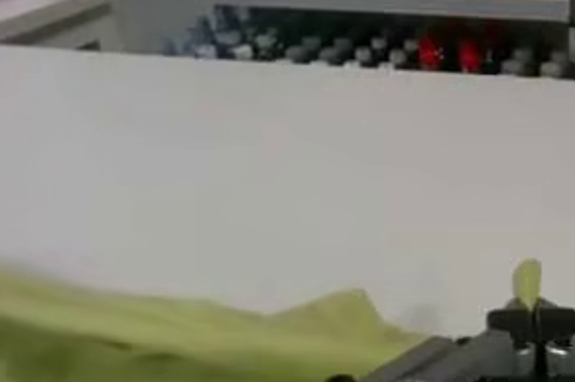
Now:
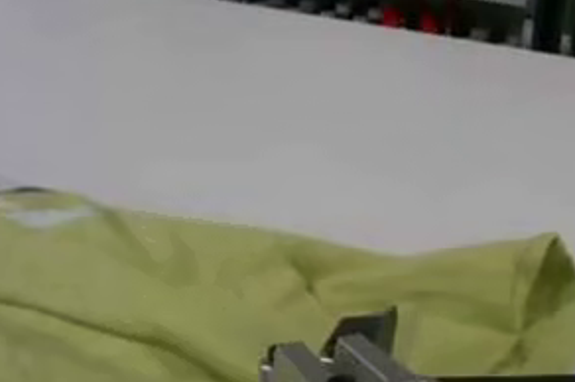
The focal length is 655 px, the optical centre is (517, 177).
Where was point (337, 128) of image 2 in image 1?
[371, 205]
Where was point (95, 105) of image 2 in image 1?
[102, 204]
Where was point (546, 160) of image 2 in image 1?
out of view
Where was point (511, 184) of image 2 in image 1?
out of view
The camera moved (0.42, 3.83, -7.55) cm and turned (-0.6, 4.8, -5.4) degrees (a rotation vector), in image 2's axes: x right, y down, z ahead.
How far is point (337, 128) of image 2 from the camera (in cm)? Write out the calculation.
In image 1: (371, 205)
Lens distortion: small
Without the rotation = (371, 205) rotated by (0.6, -4.8, 5.4) degrees = (311, 182)
Shift in y = 182 - 128 = 54 px
Pixels from centre = 182 - 177 = 5 px
Depth = (focal length * move down - pixels from centre * move ahead) / shift = (655 * 3.83 - 5 * (-7.55)) / 54 = (2508.65 - (-37.75)) / 54 = 2546.4 / 54 = 47.2 cm
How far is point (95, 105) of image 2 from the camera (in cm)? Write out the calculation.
In image 1: (102, 204)
Lens distortion: small
Without the rotation = (102, 204) rotated by (0.6, -4.8, 5.4) degrees = (20, 154)
Shift in x = 20 - 95 = -75 px
Pixels from centre = 20 - 517 = -497 px
Depth = (focal length * move right - pixels from centre * move ahead) / shift = (655 * 0.42 - (-497) * (-7.55)) / (-75) = (275.1 - 3752.35) / (-75) = -3477.25 / (-75) = 46.4 cm
